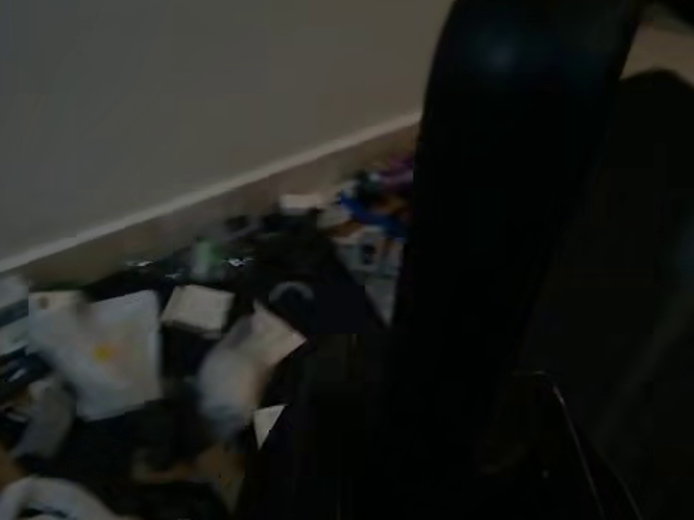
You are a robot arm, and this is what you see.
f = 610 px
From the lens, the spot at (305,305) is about 0.839 m away.
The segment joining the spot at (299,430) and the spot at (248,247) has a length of 0.811 m.
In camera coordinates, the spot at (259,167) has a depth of 0.880 m.
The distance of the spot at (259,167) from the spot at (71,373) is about 0.363 m.
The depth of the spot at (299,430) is 0.072 m.
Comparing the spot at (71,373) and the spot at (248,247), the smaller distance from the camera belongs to the spot at (71,373).
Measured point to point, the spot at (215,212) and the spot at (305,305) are 0.187 m apart.
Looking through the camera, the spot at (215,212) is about 0.878 m away.
